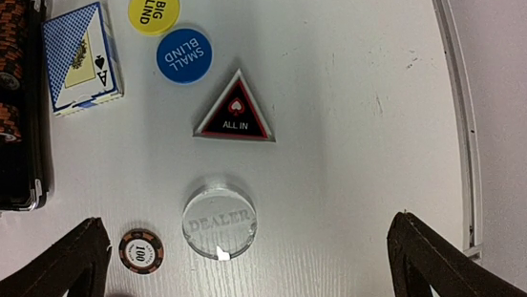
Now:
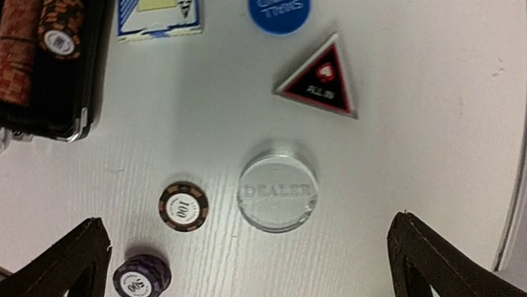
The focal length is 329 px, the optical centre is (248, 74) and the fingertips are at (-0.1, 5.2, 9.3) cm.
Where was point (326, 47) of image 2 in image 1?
[232, 84]
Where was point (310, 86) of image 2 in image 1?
[225, 122]
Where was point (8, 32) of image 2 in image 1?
out of view
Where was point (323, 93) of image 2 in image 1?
[238, 125]
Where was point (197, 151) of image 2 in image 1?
[140, 200]
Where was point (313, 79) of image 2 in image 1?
[227, 115]
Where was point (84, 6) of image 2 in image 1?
[20, 95]
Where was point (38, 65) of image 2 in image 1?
out of view
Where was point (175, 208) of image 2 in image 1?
[133, 254]
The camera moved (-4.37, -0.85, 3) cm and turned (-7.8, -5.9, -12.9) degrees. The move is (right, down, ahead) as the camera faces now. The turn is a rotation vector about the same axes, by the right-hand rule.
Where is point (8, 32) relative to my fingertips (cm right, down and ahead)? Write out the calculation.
Match in image 1: out of view, so can't triangulate
Estimated depth ≈ 21.1 cm
Right of the camera ≈ -19.1 cm
Down from the camera ≈ -3.3 cm
From the fingertips = (right, down, depth) − fingertips = (-19.1, -3.3, 21.1) − (-0.1, 5.2, 9.3) = (-19.0, -8.5, 11.8) cm
Between the fingers? no
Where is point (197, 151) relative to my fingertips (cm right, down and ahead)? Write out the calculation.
Match in image 1: (140, 200)
Lens distortion: too large to triangulate
Estimated depth ≈ 25.0 cm
Right of the camera ≈ -4.1 cm
Down from the camera ≈ 6.0 cm
From the fingertips = (right, down, depth) − fingertips = (-4.1, 6.0, 25.0) − (-0.1, 5.2, 9.3) = (-4.0, 0.8, 15.7) cm
Between the fingers? no
